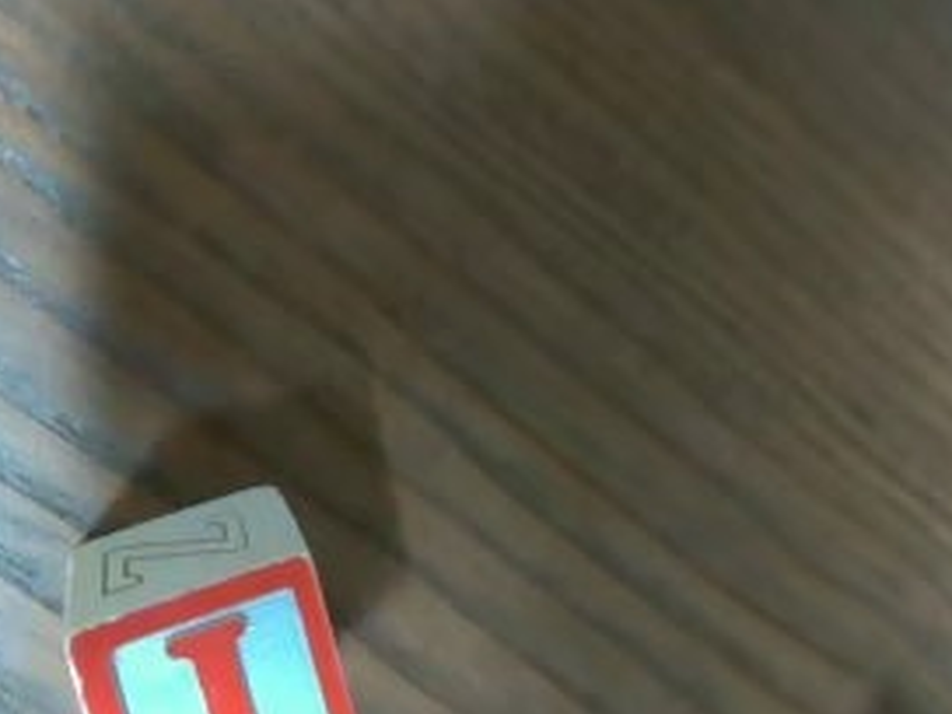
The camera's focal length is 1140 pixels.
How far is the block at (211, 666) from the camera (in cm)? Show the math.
Physical span ≈ 3.0 cm
Edges: (81, 707), (332, 629)
Span in the image = √((332 - 81)² + (707 - 629)²) = 263 px
Distance = focal length × physical span / span in the image = 1140 × 3.0 / 263 = 13.0 cm
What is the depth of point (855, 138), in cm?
19.8
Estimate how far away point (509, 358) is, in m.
0.179
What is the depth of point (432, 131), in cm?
17.2
